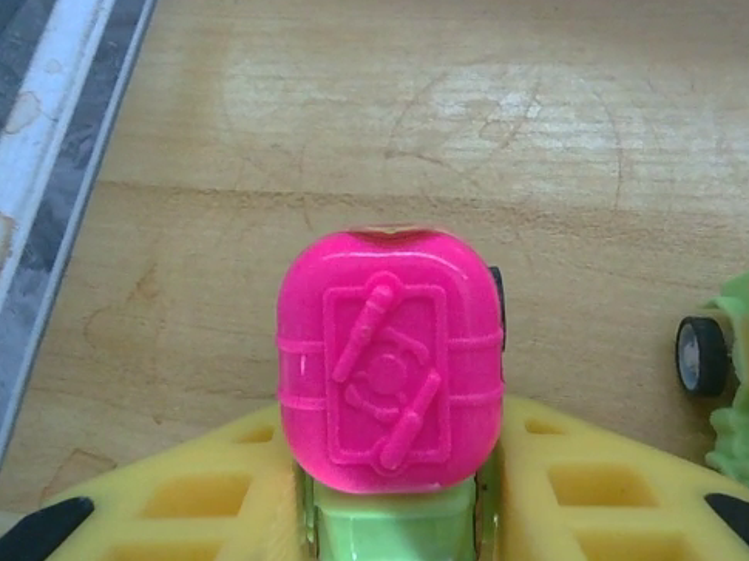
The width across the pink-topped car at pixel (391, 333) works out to 2.5 cm.
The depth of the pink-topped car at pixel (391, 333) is 6.5 cm.
